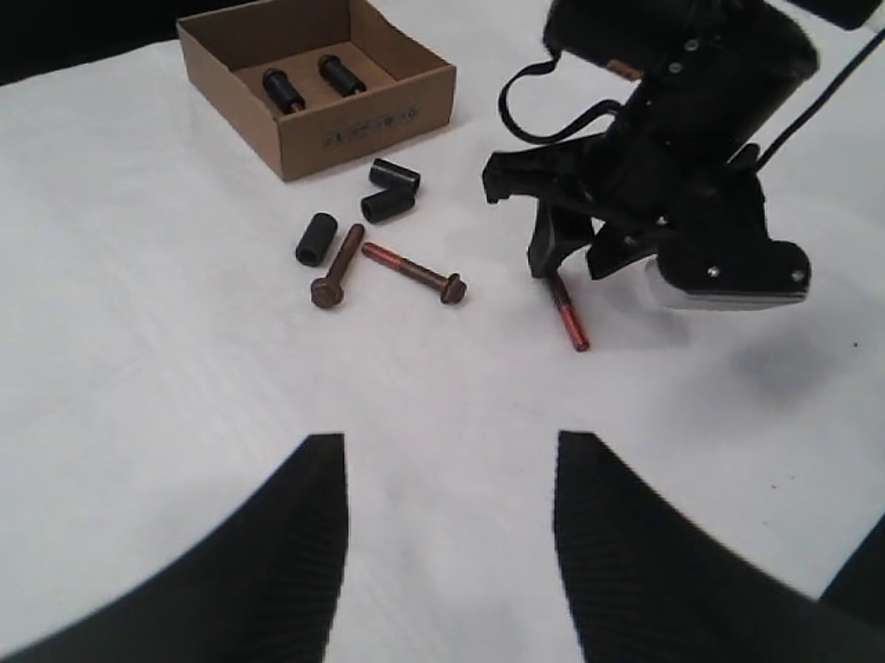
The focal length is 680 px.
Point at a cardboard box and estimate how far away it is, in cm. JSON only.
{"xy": [367, 125], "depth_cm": 47.6}
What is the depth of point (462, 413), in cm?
37.7
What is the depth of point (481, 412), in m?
0.38
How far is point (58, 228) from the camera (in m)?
0.42
